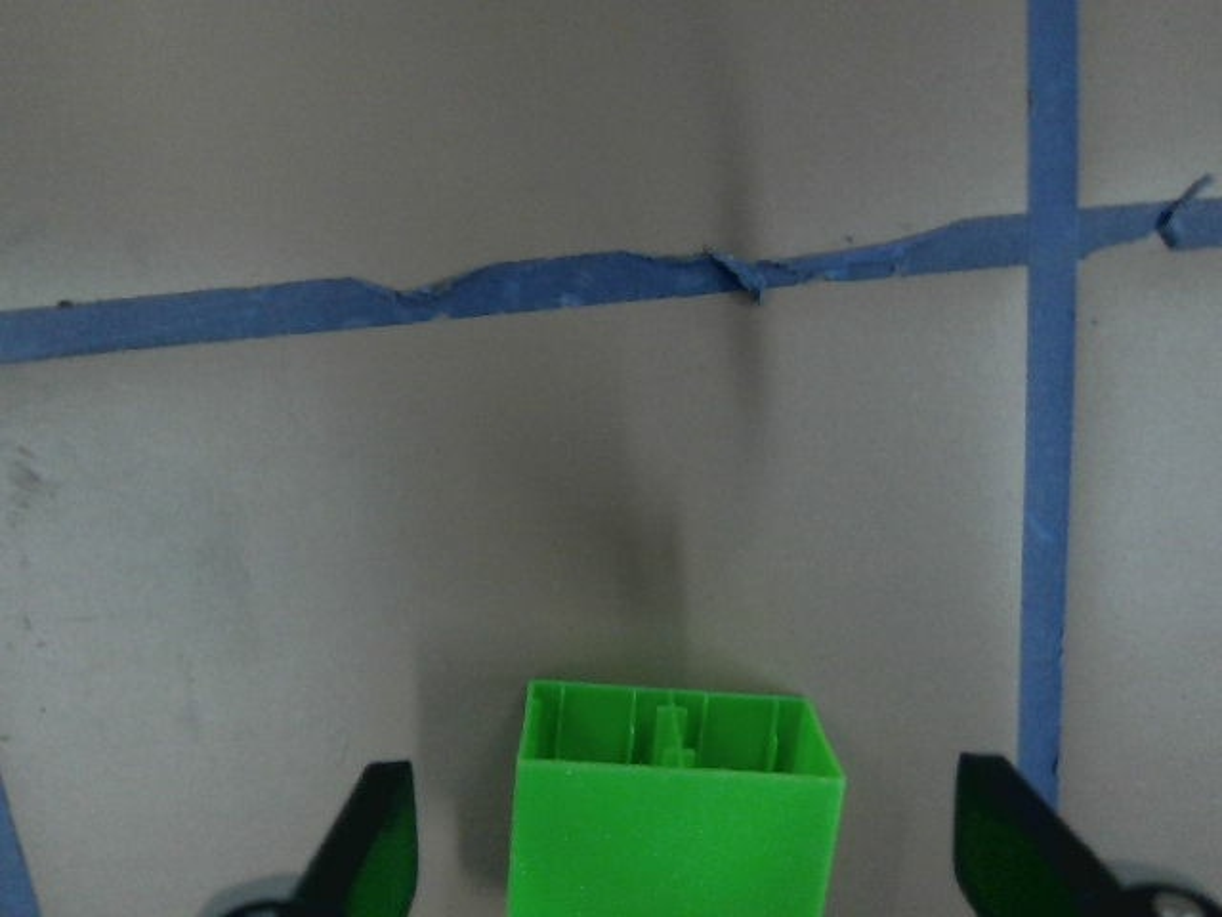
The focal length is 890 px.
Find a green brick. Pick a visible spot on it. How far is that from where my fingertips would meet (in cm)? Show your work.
Where the fingertips would meet: pixel (680, 780), depth ~ 16.0 cm
Green brick: pixel (669, 803), depth ~ 16.2 cm
Ahead = object depth - fingertip depth = 16.2 - 16.0 = 0.2 cm
Right of the fingertips ~ -0.2 cm
Down from the fingertips ~ 0.5 cm
Distance = sqrt(ahead**2 + right**2 + down**2) = sqrt(0.2**2 + (-0.2)**2 + 0.5**2) = 0.6 cm
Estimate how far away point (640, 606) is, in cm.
19.1
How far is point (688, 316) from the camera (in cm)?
17.6
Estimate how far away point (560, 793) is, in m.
0.162
